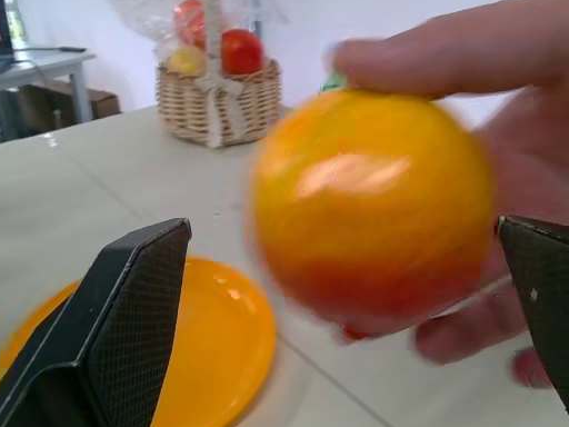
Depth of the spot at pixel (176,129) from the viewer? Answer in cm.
It's about 67.9 centimetres away.

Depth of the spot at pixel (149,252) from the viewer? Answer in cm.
It's about 7.9 centimetres away.

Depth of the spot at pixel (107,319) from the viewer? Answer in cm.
It's about 6.4 centimetres away.

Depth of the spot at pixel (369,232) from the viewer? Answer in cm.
It's about 9.3 centimetres away.

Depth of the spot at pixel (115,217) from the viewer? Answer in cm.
It's about 51.5 centimetres away.

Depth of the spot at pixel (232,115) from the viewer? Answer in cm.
It's about 65.6 centimetres away.

